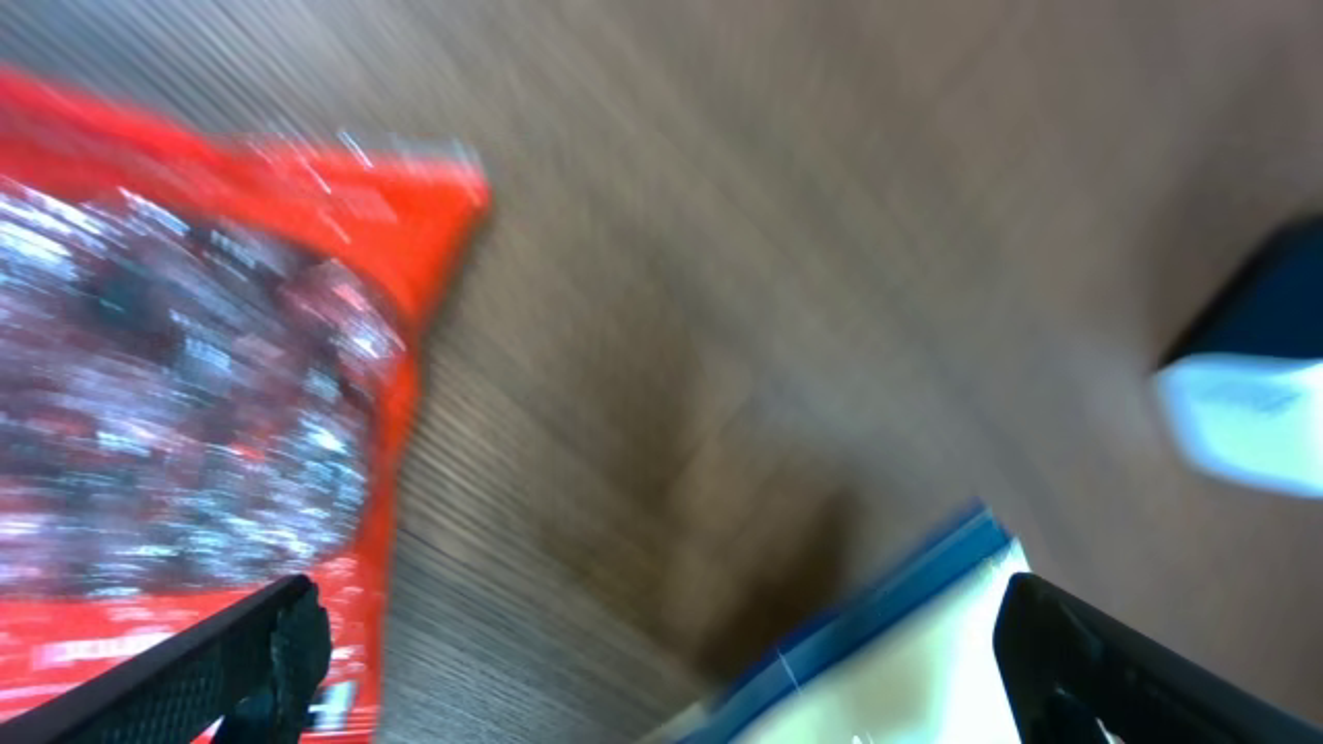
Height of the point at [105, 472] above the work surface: 3.4 centimeters
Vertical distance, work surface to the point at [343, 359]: 2.9 centimeters
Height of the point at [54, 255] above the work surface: 3.4 centimeters
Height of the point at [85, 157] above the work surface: 3.2 centimeters
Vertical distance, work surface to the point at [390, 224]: 2.6 centimeters
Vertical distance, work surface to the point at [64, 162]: 3.2 centimeters
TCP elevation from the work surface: 10.0 centimeters
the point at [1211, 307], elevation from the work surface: 0.0 centimeters
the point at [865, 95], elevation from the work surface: 0.0 centimeters
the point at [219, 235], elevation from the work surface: 3.1 centimeters
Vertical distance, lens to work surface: 17.5 centimeters
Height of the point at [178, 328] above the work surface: 3.3 centimeters
